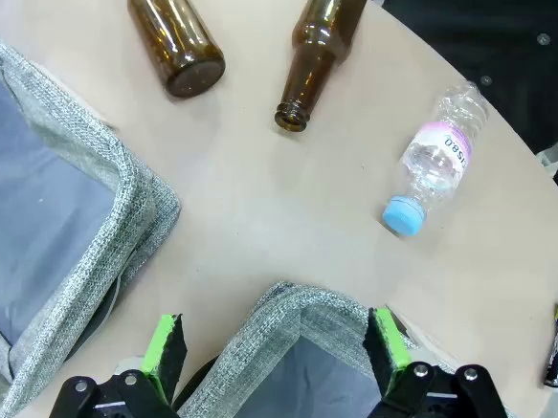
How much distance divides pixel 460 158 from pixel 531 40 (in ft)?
0.601

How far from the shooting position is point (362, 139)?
30.2 cm

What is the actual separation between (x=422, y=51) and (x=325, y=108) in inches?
6.06

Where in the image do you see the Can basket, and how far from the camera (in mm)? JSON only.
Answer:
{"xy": [292, 313], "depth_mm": 180}

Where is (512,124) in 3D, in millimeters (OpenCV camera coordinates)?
(298, -110, 362)

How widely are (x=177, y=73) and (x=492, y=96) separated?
0.361 meters

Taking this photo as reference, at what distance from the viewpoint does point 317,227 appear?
28.0cm

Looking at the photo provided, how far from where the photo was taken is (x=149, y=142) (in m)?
0.268

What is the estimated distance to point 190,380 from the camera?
241 mm

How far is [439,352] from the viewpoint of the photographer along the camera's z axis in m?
0.276

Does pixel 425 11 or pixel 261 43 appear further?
pixel 425 11

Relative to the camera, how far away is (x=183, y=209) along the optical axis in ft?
0.864

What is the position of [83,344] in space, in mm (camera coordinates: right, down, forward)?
(-156, 108, 231)

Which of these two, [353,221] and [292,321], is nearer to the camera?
[292,321]

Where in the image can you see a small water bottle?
(431, 160)

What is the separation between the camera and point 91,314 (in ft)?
0.611

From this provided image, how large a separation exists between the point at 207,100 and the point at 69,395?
0.254 metres

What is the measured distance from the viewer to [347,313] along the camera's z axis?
187 mm

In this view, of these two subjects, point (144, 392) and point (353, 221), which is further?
point (353, 221)

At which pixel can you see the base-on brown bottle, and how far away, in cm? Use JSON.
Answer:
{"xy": [175, 41], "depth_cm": 23.8}

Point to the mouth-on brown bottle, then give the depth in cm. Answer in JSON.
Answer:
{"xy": [317, 55], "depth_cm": 26.6}
